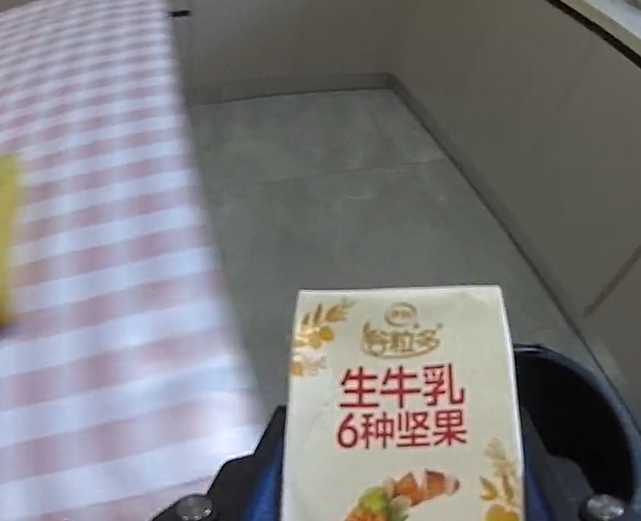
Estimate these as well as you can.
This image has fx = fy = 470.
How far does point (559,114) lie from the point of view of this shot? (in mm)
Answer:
approx. 1110 millimeters
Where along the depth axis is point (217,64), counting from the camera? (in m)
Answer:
approx. 1.659 meters
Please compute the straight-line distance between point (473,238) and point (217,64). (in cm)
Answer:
approx. 114.3 centimeters
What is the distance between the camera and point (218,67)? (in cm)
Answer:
approx. 167.3 centimeters
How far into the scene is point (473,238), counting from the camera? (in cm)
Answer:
approx. 144.8 centimeters
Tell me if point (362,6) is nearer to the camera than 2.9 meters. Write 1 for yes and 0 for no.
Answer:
1
